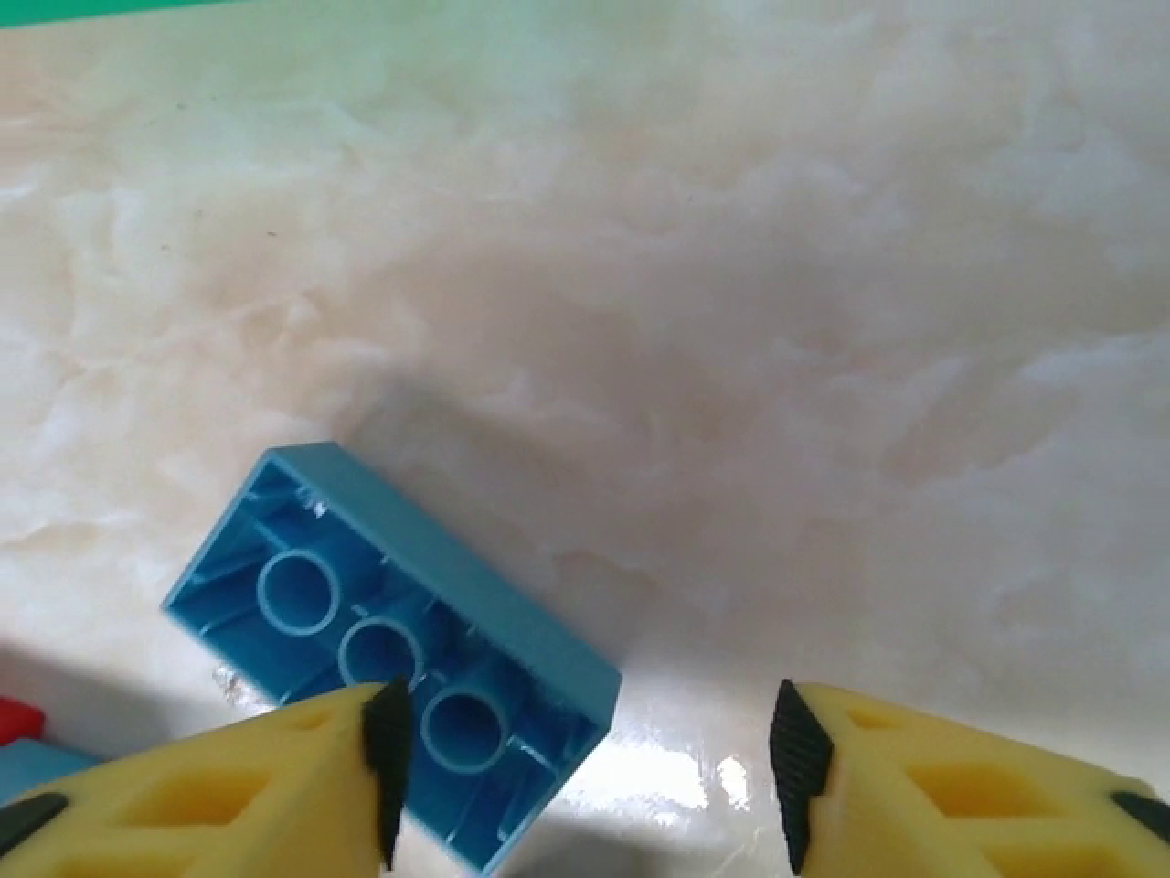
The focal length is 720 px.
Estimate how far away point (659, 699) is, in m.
0.123
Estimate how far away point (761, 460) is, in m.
0.118
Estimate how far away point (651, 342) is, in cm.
11.9
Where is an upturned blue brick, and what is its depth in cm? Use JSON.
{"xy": [366, 631], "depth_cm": 11.0}
